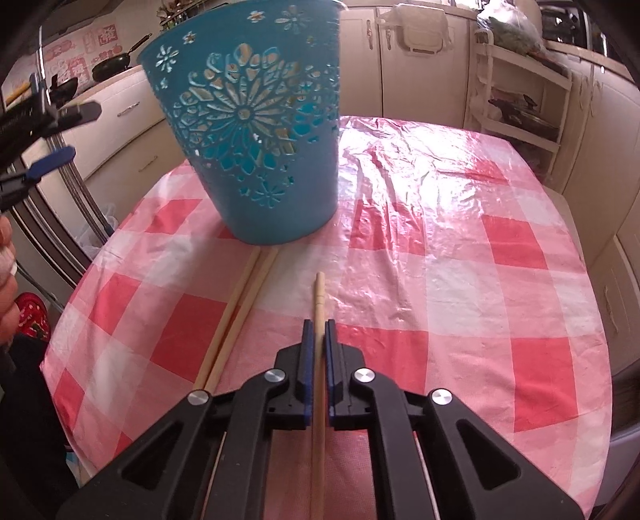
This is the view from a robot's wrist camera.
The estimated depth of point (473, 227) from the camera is 0.166 m.
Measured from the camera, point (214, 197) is 0.152 m away.
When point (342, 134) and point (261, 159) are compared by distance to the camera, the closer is point (261, 159).
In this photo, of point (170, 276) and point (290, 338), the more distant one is point (170, 276).
